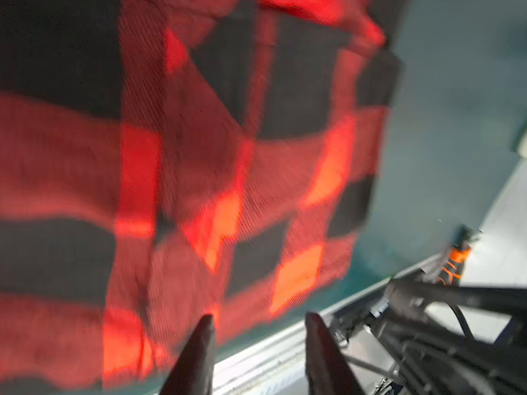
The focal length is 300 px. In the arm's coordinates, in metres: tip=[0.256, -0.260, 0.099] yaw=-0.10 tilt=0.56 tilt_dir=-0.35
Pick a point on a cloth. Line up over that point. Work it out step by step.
Cloth: at (111, 78)
Spot straight below the gripper: (199, 237)
Offset right in the picture ≈ -0.015 m
Offset up in the picture ≈ 0.063 m
Picture right, in the arm's axes = (cos(yaw), sin(yaw)) = (cos(-0.10), sin(-0.10)) = (0.995, -0.100)
Picture up, in the arm's axes = (-sin(yaw), cos(yaw)) = (0.100, 0.995)
Move = offset right · picture right + offset up · picture up = -0.015 · (0.995, -0.100) + 0.063 · (0.100, 0.995) = (-0.009, 0.064) m
Target = tip + move = (0.256, -0.260) + (-0.009, 0.064) = (0.247, -0.196) m
Length of the move = √((-0.009)² + 0.064²) = 0.065 m
Lined up already (within 0.02 m)? 0.065 ≥ 0.02, so no
